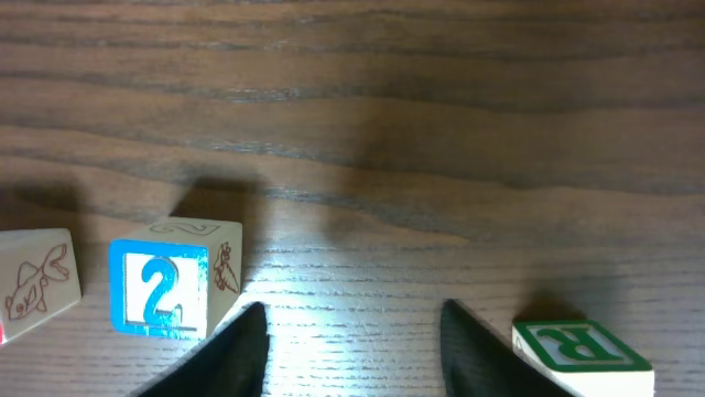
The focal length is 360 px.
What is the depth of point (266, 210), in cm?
13.0
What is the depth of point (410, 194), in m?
0.127
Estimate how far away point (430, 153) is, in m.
0.125
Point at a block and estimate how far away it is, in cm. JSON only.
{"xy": [177, 258], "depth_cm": 10.2}
